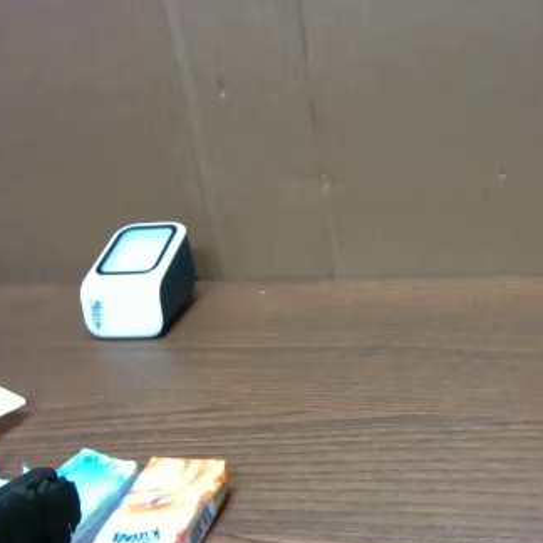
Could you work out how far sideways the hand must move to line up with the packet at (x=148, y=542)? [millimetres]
111 millimetres left to line up with the packet at (x=148, y=542).
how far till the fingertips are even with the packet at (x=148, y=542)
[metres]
The packet at (x=148, y=542): 0.137 metres.
